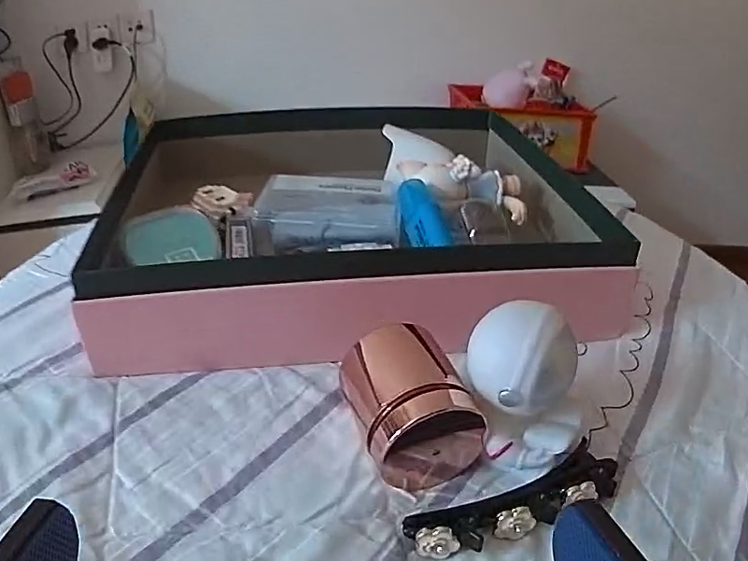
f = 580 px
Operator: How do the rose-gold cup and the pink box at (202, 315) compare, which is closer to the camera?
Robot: the rose-gold cup
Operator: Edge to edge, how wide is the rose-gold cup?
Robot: 1.6 inches
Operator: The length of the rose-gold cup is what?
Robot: 2.6 inches
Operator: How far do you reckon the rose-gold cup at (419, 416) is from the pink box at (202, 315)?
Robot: 4.5 inches
